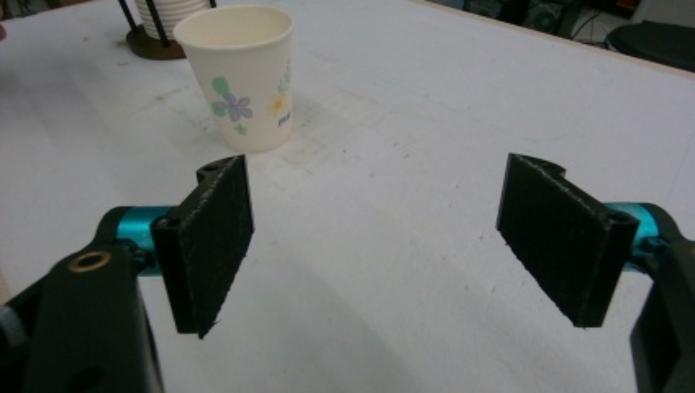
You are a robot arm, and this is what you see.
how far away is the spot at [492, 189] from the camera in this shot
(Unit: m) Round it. Approximately 0.23 meters.
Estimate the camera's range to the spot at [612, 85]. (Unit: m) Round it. I'd estimate 0.33 meters.
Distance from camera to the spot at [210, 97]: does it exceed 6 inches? yes
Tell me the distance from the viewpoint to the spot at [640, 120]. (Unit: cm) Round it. It's roughly 29 centimeters from the lens.
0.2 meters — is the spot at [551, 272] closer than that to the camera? yes
